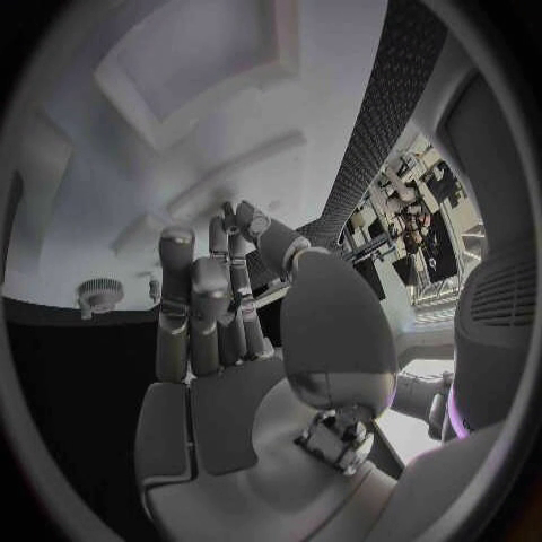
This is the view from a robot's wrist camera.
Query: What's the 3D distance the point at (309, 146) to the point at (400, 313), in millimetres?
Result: approximately 3838 millimetres
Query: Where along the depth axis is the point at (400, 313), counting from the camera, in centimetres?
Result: approximately 251.6 centimetres
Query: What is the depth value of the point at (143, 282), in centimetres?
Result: approximately 16.7 centimetres
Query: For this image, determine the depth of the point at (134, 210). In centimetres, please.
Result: approximately 8.0 centimetres
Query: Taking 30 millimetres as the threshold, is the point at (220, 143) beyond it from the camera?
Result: yes
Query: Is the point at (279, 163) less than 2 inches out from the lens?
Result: no
